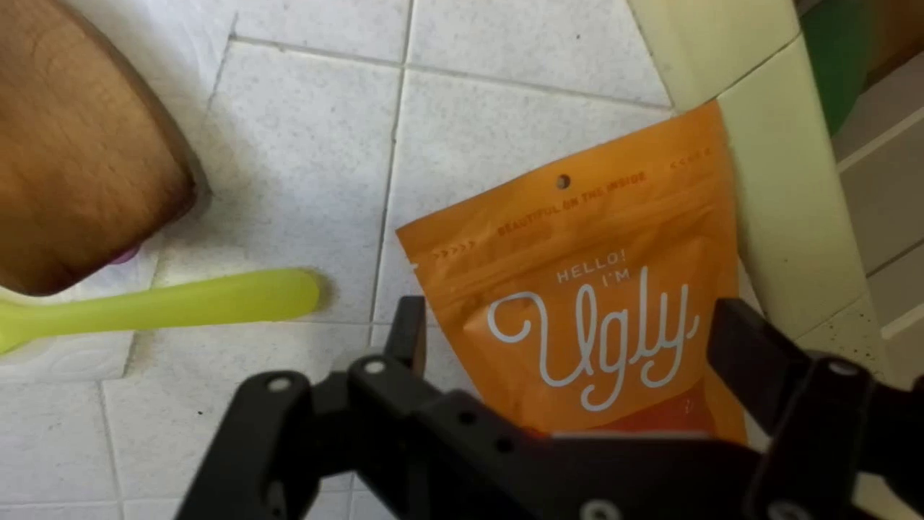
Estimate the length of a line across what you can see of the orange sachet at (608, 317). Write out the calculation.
Physical span ≈ 12.9 cm
Edges: (466, 372), (736, 268)
Span in the image = √((736 − 466)² + (372 − 268)²) = 289 px
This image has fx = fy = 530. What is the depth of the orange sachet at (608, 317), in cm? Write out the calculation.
Depth = focal length × physical span ÷ span in the image = 530 × 12.9 ÷ 289 = 23.7 cm
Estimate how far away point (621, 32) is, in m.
0.190
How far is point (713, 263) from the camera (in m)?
0.234
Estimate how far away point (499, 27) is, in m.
0.182
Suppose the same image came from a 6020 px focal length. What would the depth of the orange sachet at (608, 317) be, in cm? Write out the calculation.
Depth = focal length × physical span ÷ span in the image = 6020 × 12.9 ÷ 289 = 268.7 cm
